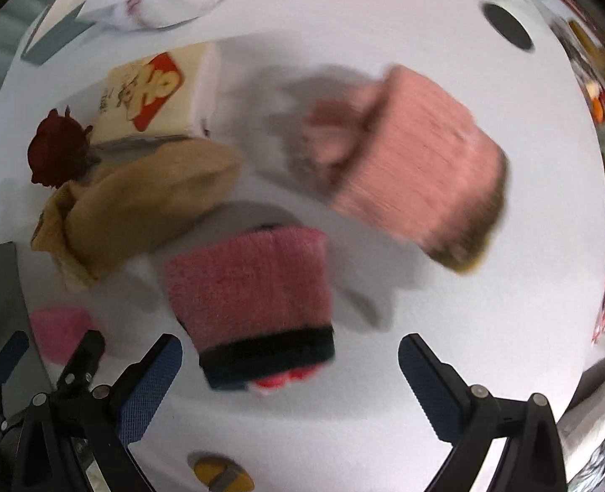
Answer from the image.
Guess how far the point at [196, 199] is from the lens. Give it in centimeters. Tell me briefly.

11.0 centimetres or so.

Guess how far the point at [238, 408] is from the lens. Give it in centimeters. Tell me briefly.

13.6 centimetres or so.

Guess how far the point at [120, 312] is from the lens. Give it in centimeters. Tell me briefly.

13.3 centimetres or so.

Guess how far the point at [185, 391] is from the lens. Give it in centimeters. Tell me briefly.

13.7 centimetres or so.

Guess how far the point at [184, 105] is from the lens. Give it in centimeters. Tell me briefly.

9.6 centimetres or so.

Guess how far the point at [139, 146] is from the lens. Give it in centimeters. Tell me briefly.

11.3 centimetres or so.

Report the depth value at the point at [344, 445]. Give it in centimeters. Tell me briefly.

About 13.7 centimetres from the camera.

